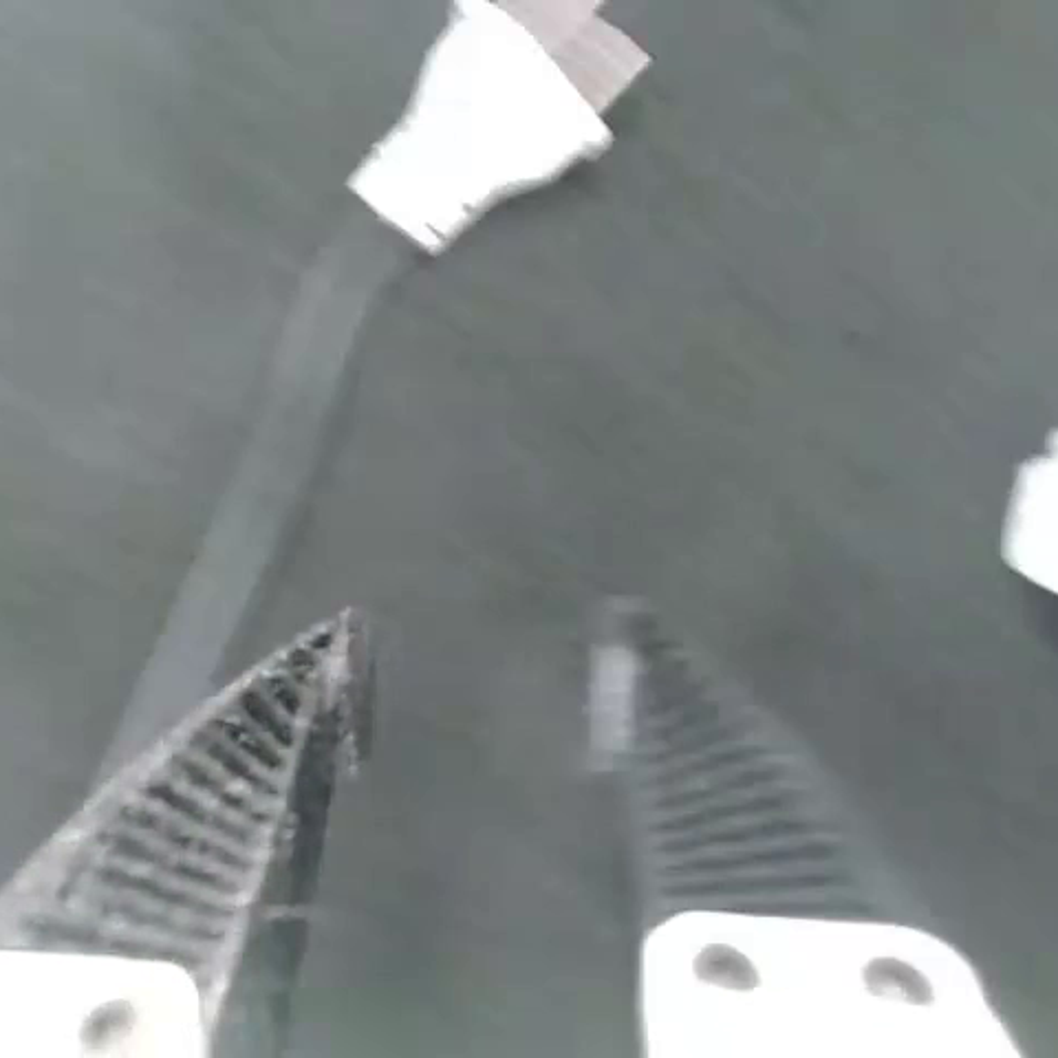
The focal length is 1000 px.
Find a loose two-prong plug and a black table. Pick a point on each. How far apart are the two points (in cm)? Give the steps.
Loose two-prong plug: pixel (483, 111), depth ≈ 17.8 cm
Black table: pixel (827, 331), depth ≈ 18.4 cm
Offset in the image plane ≈ 7.4 cm
Depth offset = 18.4 - 17.8 = 0.6 cm
Straight-line distance = sqrt(offset in the image plane^2 + depth offset^2) = sqrt(7.4^2 + 0.6^2) = 7.4 cm
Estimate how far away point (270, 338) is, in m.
0.188
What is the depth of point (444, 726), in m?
0.184
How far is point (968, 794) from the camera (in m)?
0.181
